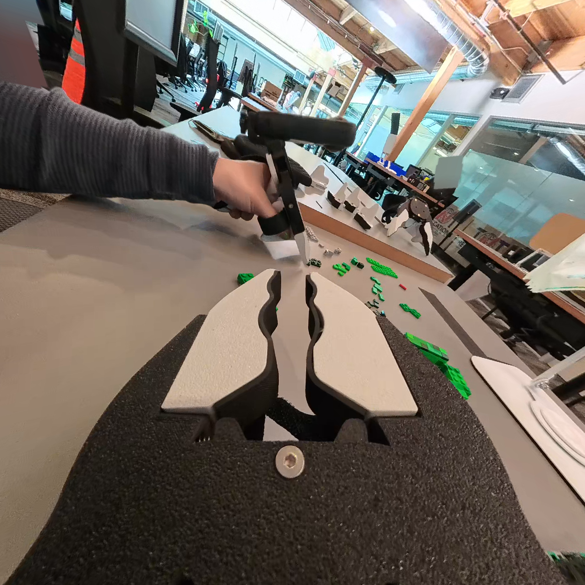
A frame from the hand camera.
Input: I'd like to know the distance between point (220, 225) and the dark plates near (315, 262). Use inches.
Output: Roughly 5.8 inches.
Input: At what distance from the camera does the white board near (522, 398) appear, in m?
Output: Somewhere near 0.354 meters.
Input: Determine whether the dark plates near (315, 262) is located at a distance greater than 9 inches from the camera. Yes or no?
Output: yes
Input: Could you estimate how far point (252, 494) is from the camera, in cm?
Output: Maybe 4.5 centimeters.
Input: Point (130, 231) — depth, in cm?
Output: It's about 24.1 centimeters away.
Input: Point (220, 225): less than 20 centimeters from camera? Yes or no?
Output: no
